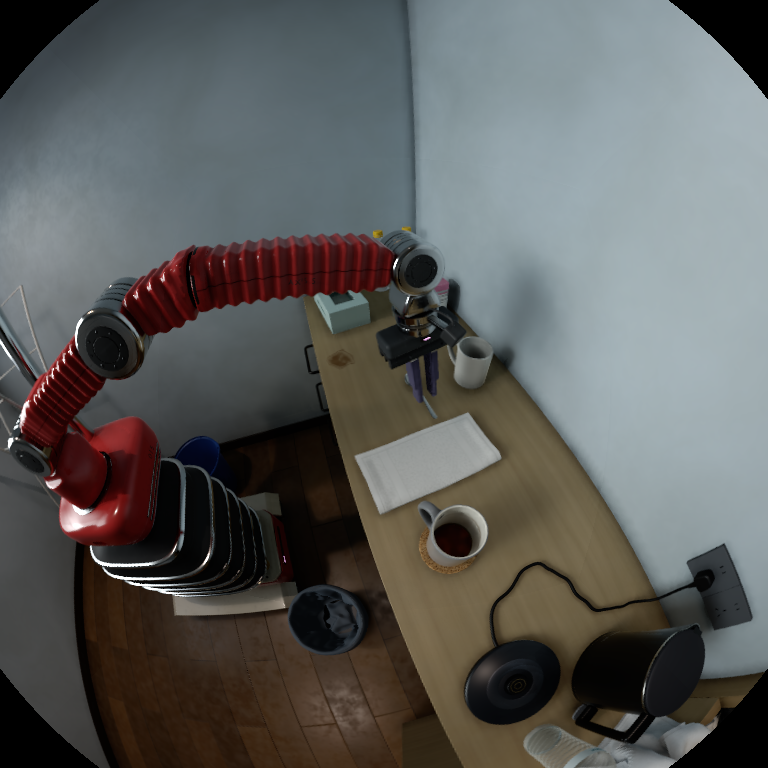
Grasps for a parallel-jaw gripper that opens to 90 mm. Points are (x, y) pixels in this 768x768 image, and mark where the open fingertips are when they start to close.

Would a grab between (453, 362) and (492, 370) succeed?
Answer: Yes

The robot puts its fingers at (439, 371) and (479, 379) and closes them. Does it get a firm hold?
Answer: No

